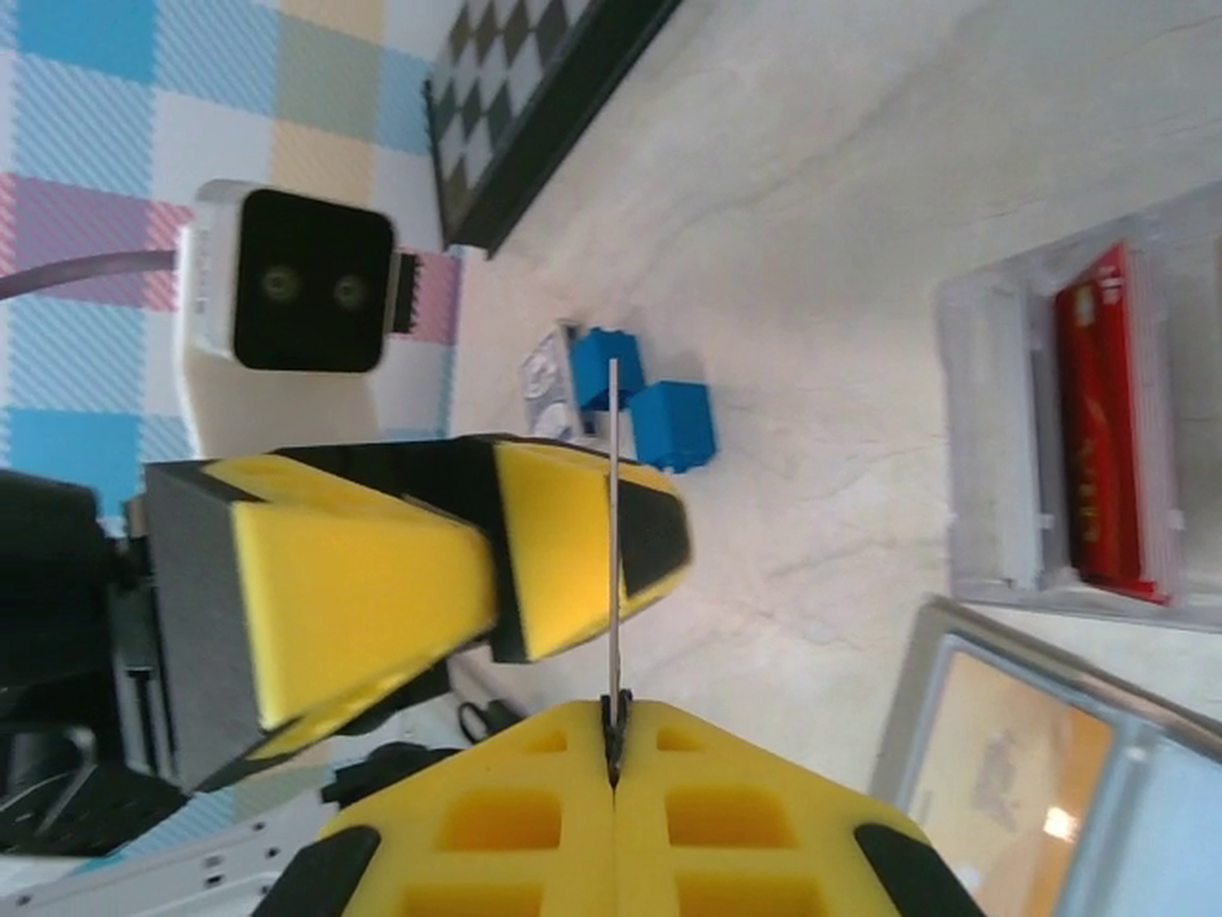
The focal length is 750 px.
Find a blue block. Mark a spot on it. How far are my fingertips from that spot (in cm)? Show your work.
Where the fingertips would meet: pixel (614, 744), depth ≈ 9.3 cm
Blue block: pixel (673, 411), depth ≈ 38.6 cm
Forward = object depth - fingertip depth = 38.6 - 9.3 = 29.3 cm
Right of the fingertips ≈ 3.5 cm
Down from the fingertips ≈ -6.1 cm
Straight-line distance = √(forward² + right² + down²) = √(29.3² + 3.5² + (-6.1)²) = 30.1 cm
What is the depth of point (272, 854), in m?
0.41
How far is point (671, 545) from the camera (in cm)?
16.3
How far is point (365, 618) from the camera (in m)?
0.11
